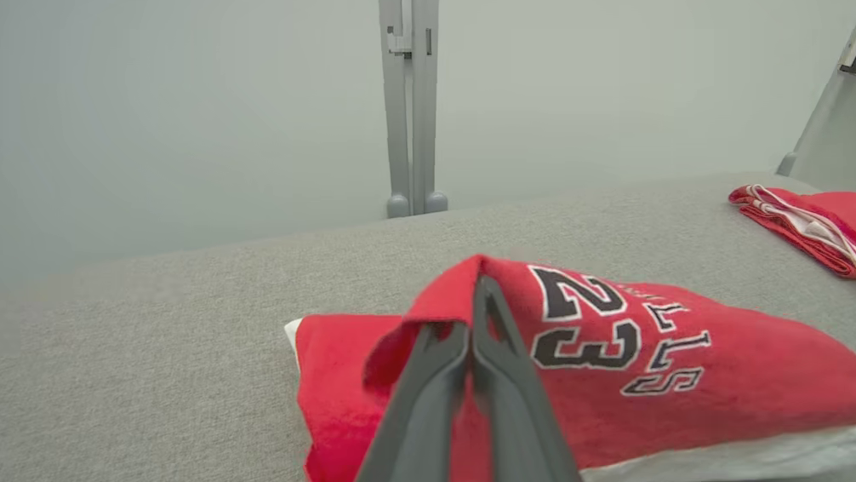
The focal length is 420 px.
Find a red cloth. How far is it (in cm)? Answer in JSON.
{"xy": [720, 375], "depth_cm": 13.9}
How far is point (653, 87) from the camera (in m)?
0.77
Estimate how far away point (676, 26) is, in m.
0.71
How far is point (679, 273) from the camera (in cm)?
36.3
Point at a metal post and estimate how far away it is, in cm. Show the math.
Pixel: (412, 94)
Edges: (384, 96), (436, 94)
Apparent size = sqrt((436 - 384)^2 + (96 - 94)^2) = 52 px
Actual size: about 8.0 cm
Distance from the camera = focal length * actual size / apparent size = 420 * 8.0 / 52 = 64.6 cm
